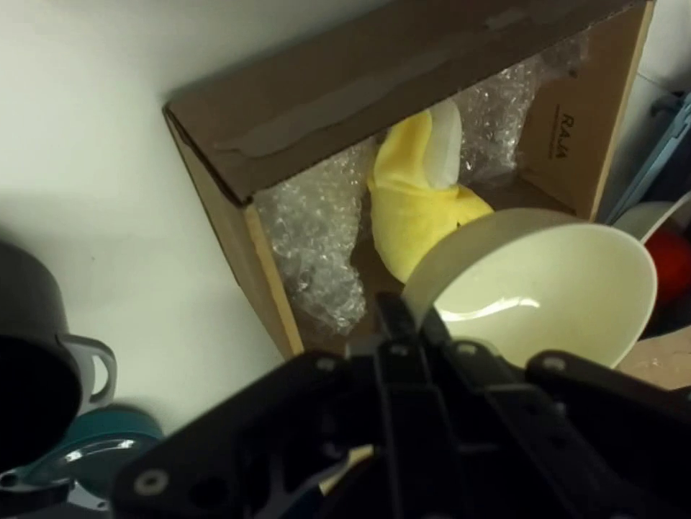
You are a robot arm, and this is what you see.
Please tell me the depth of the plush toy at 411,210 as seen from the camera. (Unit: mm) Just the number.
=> 334
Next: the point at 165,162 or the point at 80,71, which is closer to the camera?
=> point at 80,71
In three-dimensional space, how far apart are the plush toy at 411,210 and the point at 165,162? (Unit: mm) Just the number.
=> 153
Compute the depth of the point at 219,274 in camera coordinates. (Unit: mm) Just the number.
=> 378
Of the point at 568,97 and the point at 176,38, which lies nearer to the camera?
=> point at 176,38
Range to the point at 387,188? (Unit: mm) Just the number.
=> 335
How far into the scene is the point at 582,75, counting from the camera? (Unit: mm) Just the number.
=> 313
